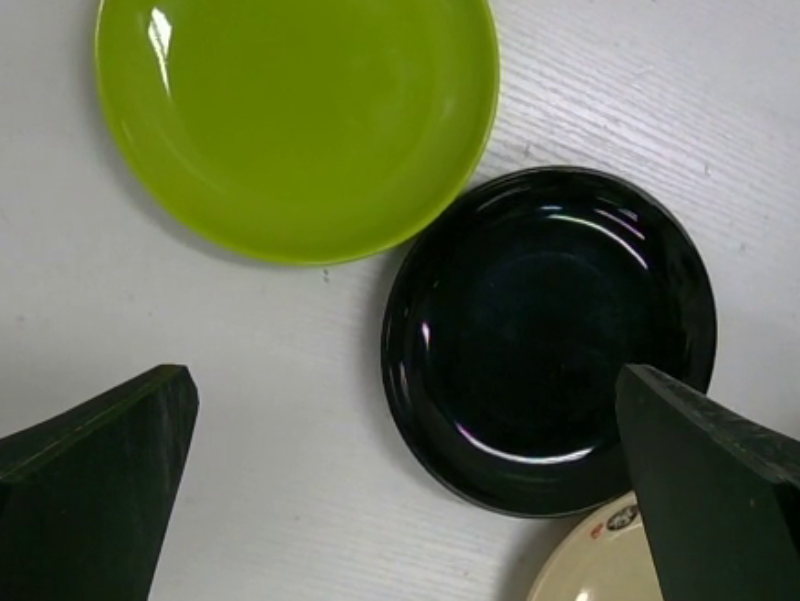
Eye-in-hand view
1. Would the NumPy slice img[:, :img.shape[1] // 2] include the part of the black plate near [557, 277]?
no
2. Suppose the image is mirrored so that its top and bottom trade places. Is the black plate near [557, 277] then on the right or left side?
right
